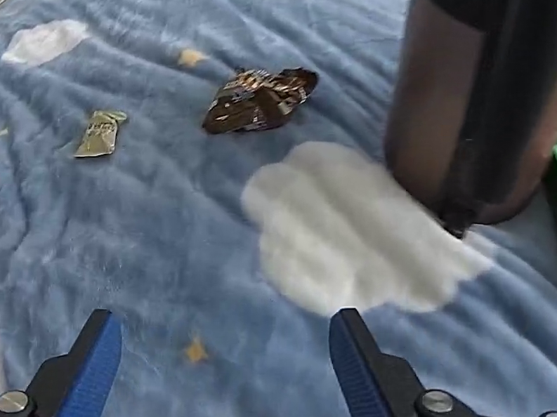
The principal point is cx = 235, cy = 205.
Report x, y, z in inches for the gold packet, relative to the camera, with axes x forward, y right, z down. [14.9, -4.5, -2.5]
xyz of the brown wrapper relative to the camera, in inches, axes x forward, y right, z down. [13.5, 1.1, -3.3]
